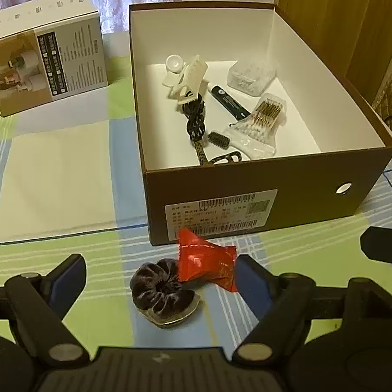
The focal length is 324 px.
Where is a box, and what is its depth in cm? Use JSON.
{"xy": [262, 205], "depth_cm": 28.7}
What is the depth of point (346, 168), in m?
0.26
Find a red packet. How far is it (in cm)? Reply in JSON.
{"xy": [206, 259], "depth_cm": 27.9}
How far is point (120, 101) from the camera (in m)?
0.47
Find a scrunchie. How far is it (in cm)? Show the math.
Position in the image: (166, 293)
Edges: (137, 309), (179, 282)
Size in pixels = √((179 - 137)² + (309 - 282)²) = 50 px
Actual size ≈ 4.3 cm
Distance = focal length × actual size / size in pixels = 324 × 4.3 / 50 = 27.9 cm
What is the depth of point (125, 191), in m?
0.37
